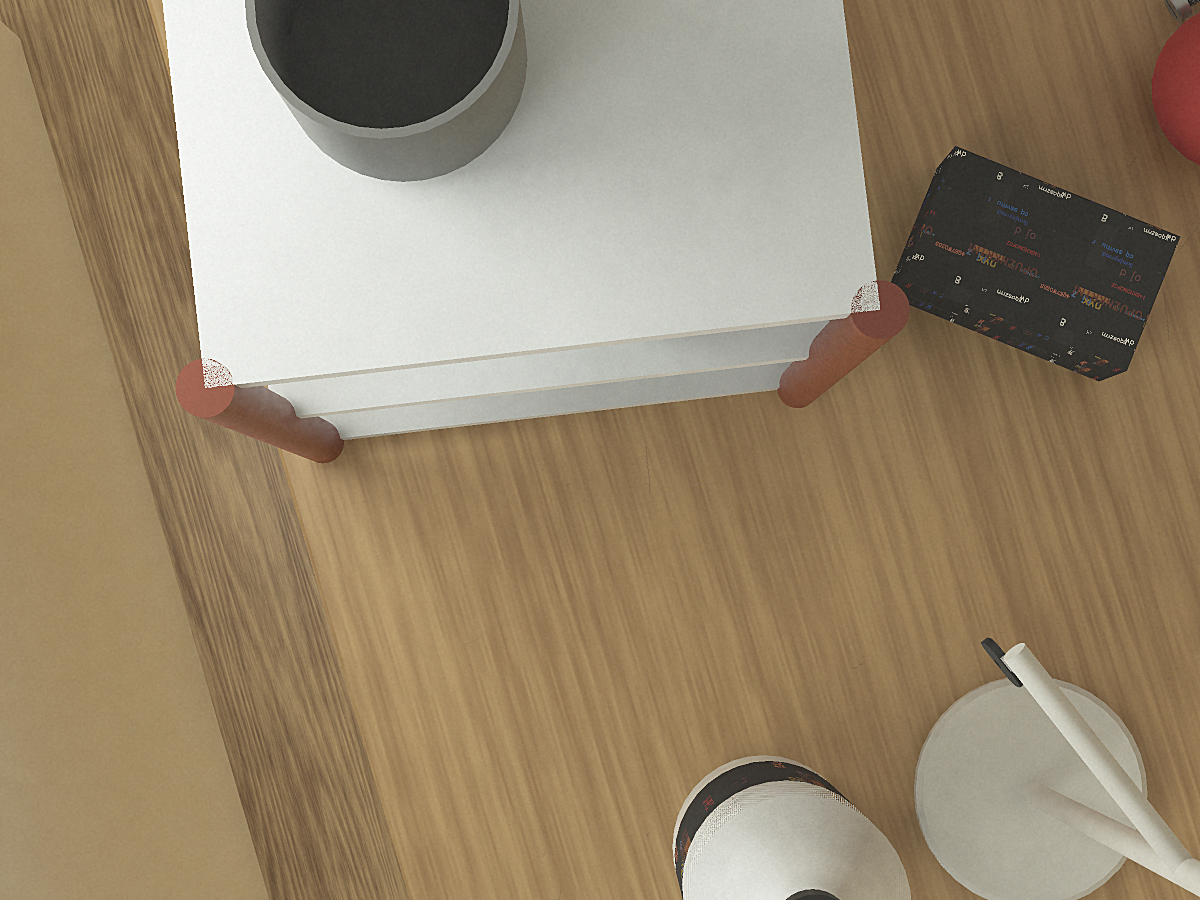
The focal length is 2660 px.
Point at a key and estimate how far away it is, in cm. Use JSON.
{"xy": [999, 660], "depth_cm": 96.7}
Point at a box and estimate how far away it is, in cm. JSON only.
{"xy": [1033, 265], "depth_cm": 121.8}
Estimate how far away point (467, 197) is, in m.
0.906
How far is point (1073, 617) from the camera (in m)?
1.281
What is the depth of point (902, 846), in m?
1.276
